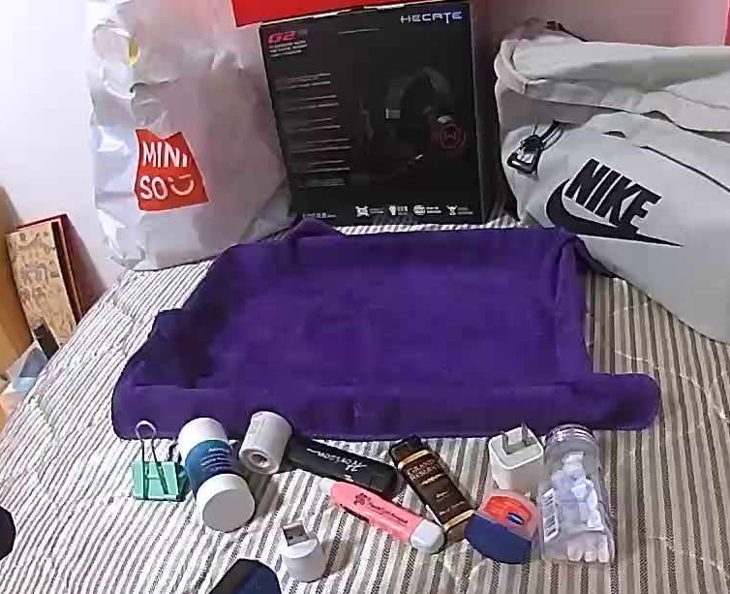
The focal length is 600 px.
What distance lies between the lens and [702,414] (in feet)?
1.109

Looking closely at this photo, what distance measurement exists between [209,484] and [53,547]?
157 millimetres

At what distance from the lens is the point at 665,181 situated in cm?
39.0

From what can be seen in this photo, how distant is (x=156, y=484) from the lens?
0.388 meters

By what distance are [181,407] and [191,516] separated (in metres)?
0.080

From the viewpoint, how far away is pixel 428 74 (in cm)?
53.0

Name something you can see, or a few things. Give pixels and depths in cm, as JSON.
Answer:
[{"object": "striped quilt", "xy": [717, 472], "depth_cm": 29.8}]

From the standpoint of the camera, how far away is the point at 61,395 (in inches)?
20.61

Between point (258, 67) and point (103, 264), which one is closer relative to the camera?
point (258, 67)

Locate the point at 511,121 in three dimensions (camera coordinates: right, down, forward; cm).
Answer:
(13.1, -17.0, 54.1)

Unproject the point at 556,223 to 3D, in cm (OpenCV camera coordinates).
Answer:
(16.4, -6.7, 50.2)

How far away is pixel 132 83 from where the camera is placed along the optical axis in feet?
1.635

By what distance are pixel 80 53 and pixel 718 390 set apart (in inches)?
34.52

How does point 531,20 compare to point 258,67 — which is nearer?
point 531,20

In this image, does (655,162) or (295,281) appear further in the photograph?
(295,281)

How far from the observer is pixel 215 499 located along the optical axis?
1.105 ft

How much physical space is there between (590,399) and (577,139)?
0.258 m

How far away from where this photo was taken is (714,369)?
1.212 feet
